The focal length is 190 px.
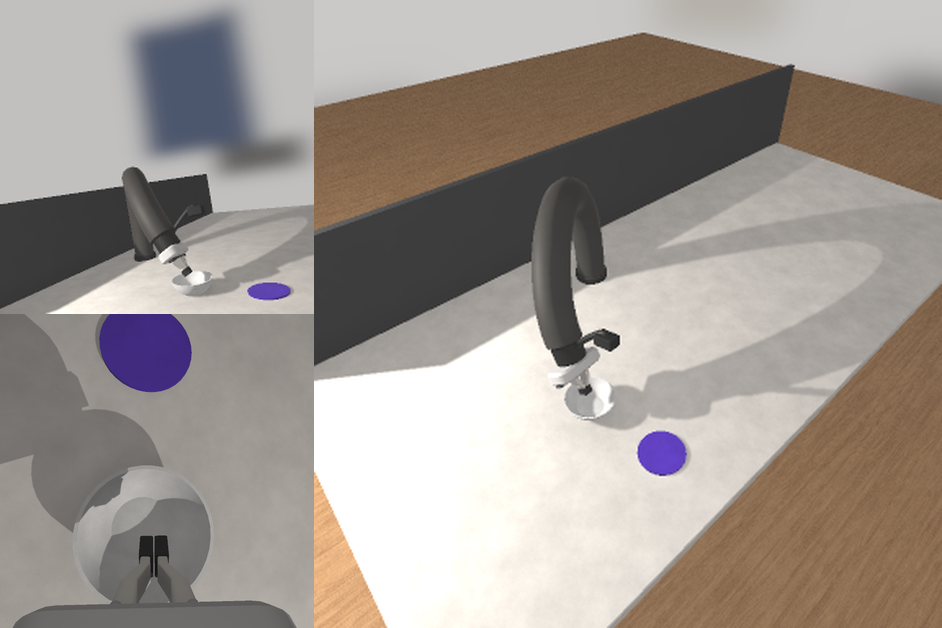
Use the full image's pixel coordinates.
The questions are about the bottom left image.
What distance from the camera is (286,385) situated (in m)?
0.237

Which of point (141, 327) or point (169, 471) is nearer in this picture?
point (169, 471)

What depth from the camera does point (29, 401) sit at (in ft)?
0.586

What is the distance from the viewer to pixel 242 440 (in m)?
0.217

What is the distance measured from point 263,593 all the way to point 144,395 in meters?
0.241

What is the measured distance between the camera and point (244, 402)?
0.223 metres

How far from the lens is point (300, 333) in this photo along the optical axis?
0.819 ft

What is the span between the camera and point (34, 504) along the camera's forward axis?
17.1 centimetres

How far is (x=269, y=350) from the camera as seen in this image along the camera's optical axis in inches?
9.34

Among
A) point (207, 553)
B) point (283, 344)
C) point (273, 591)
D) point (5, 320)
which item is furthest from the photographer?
point (283, 344)

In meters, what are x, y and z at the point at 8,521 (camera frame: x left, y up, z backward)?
(0.127, -0.043, -0.166)

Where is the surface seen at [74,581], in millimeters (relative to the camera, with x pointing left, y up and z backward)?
(73, -97, -171)

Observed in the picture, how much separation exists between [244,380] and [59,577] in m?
0.278

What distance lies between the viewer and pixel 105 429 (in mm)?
189

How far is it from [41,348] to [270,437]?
25.7cm

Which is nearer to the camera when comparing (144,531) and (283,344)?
(144,531)

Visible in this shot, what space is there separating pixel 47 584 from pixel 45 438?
128mm
